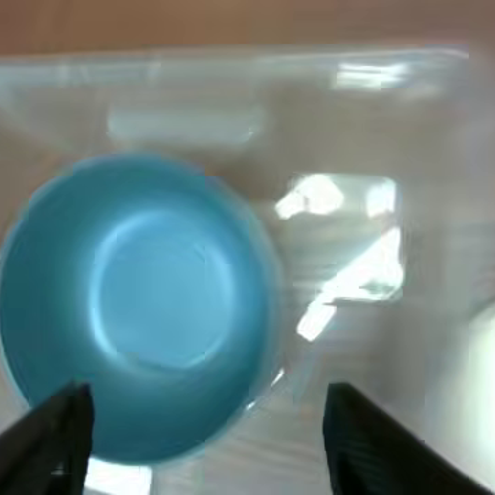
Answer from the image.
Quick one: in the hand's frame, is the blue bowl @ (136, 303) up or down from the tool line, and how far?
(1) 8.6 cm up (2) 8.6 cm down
(2) 8.6 cm down

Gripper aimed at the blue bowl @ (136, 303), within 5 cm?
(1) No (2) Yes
(1) No

